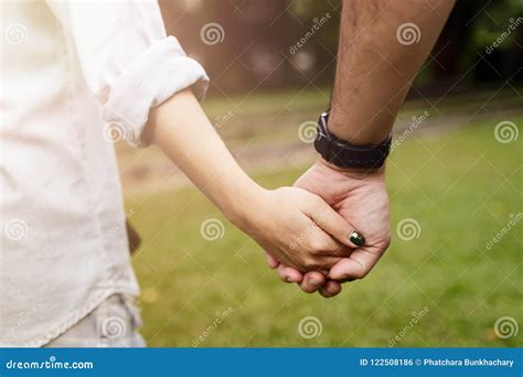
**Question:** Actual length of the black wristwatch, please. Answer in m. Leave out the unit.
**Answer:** 0.070

